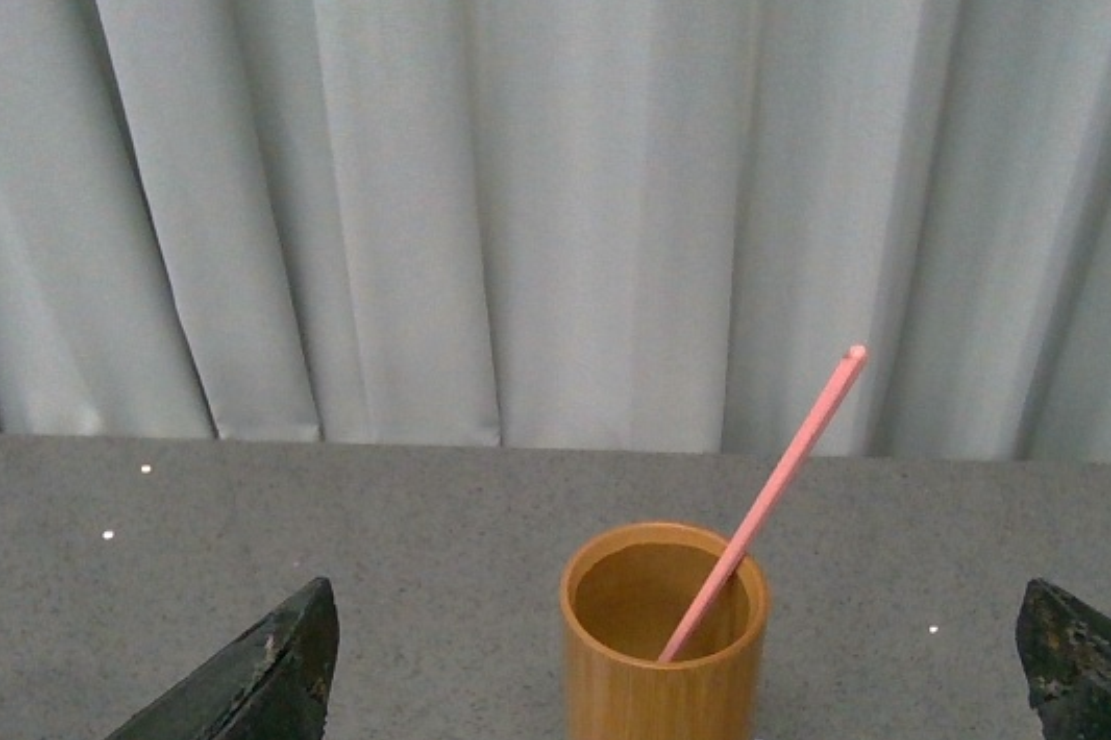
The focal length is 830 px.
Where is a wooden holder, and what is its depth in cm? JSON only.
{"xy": [659, 732], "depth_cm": 30.0}
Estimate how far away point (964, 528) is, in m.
0.551
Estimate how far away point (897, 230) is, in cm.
54.7
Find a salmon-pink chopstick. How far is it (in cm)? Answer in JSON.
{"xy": [853, 361], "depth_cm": 30.8}
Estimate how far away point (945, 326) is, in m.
0.612
